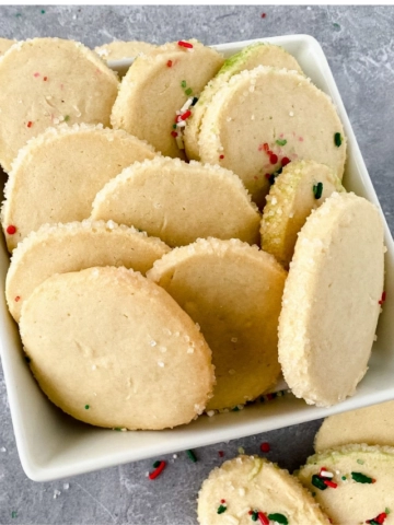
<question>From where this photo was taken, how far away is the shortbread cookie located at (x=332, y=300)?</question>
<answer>~10.3 inches</answer>
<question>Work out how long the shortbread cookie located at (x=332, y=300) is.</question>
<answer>~2.3 inches</answer>
